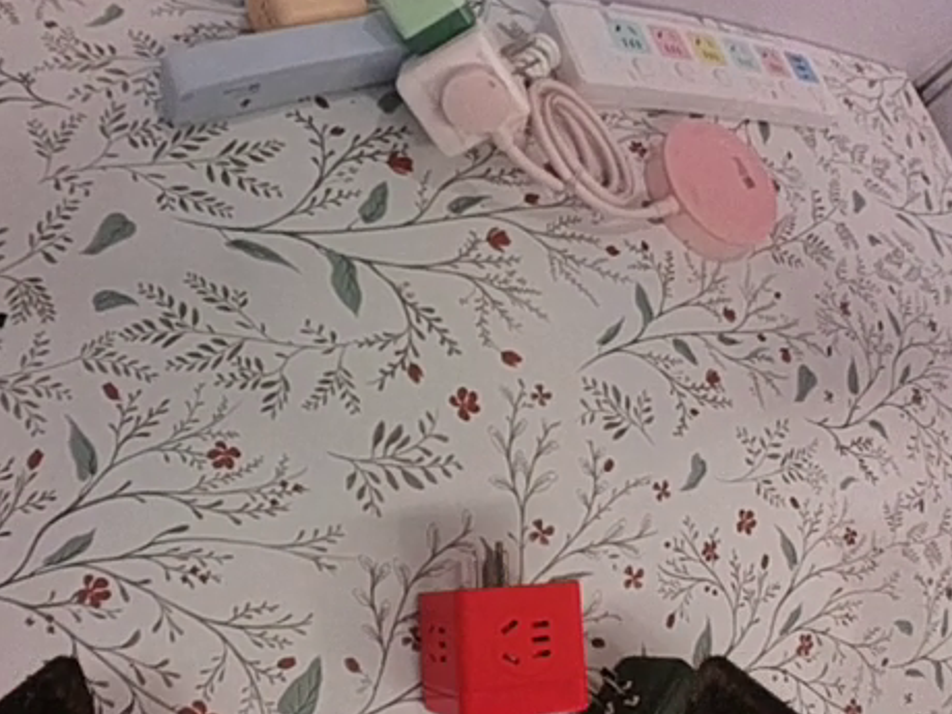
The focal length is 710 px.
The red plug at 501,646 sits 10.7 in from the camera.
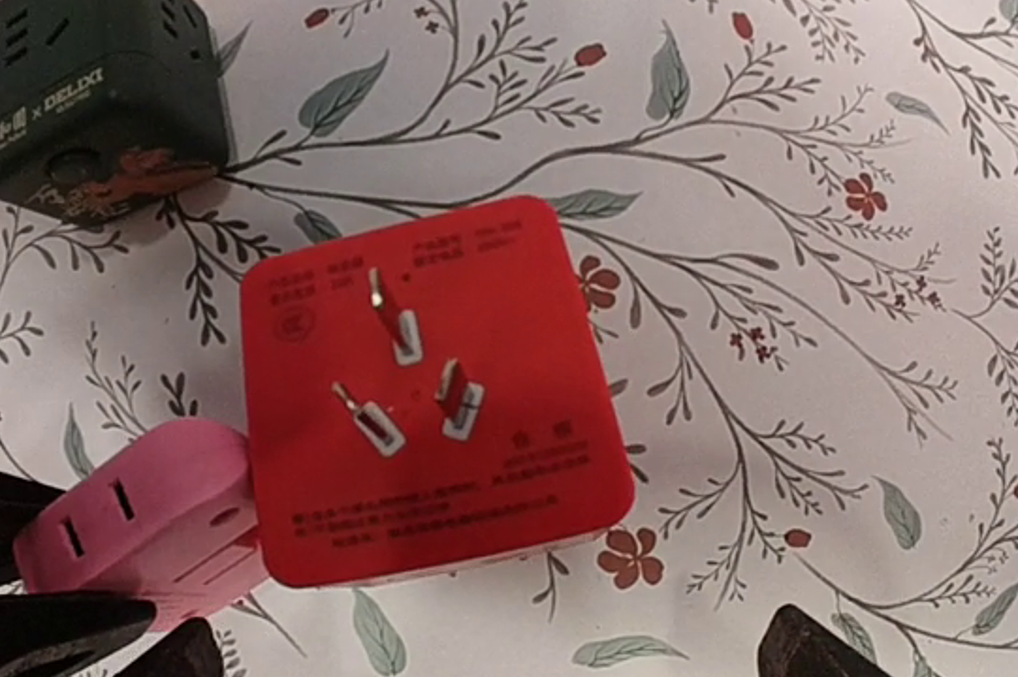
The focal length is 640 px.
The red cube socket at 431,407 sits 3.9 in from the camera.
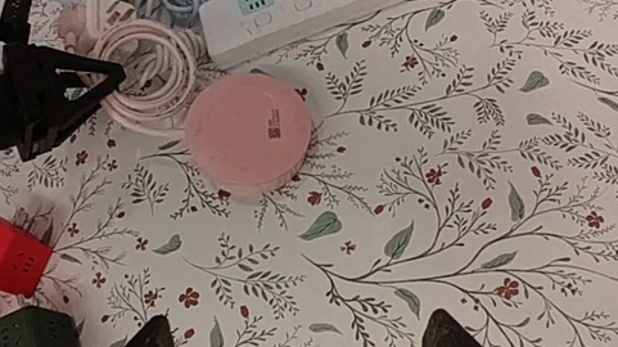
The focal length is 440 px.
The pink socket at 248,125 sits 13.8 in from the camera.
